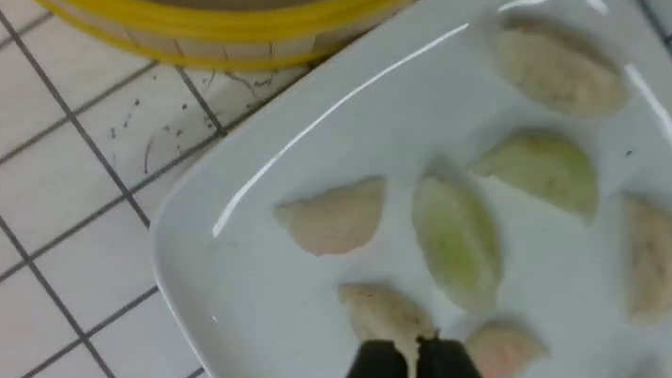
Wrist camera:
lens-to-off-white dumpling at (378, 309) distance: 0.351 m
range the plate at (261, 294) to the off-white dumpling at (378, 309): 0.051 m
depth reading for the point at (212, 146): 0.348 m
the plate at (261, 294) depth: 0.364 m
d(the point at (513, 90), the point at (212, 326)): 0.164 m
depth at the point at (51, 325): 0.366 m
